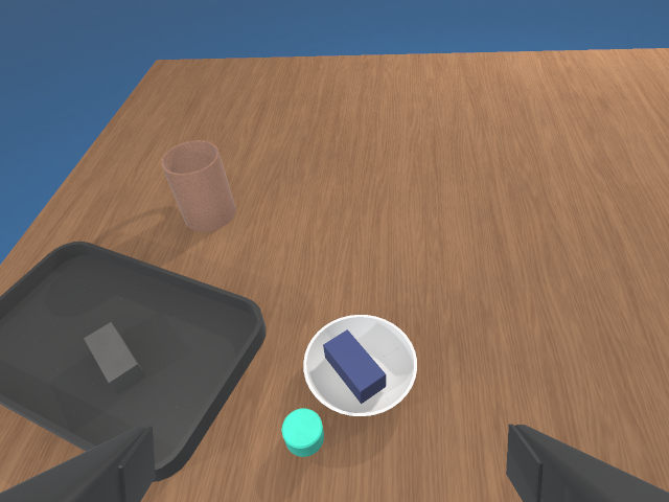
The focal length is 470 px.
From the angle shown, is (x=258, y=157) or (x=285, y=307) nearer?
(x=285, y=307)

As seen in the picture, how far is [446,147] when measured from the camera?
73.2 cm

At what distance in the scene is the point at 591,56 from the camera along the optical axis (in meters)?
0.894

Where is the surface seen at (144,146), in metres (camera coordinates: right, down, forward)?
(-0.318, -0.174, 0.794)

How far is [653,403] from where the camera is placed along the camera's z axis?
1.448 feet

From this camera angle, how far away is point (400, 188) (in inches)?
26.56

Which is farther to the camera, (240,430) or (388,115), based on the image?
(388,115)

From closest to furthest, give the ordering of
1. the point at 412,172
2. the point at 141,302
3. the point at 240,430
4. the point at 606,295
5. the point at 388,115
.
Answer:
1. the point at 240,430
2. the point at 606,295
3. the point at 141,302
4. the point at 412,172
5. the point at 388,115

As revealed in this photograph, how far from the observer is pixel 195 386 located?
483mm

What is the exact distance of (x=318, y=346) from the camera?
491 millimetres

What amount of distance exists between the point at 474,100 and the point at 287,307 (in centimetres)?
51.6

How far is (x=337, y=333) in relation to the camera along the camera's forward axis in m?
0.503

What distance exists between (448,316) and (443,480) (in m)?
0.173

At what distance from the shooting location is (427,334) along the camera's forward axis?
1.671ft

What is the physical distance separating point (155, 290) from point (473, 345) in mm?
374

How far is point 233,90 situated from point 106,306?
511 millimetres

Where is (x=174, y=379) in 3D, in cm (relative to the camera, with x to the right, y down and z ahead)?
(-16.6, 13.2, 49.1)
